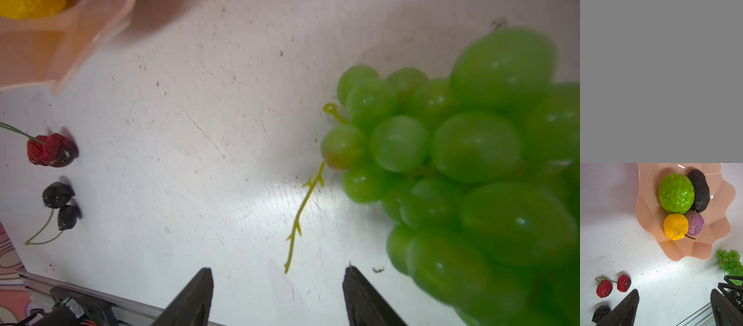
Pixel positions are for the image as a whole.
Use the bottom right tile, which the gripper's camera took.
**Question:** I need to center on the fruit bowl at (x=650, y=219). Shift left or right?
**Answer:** left

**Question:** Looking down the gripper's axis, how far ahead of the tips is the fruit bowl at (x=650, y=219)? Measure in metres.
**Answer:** roughly 0.123 m

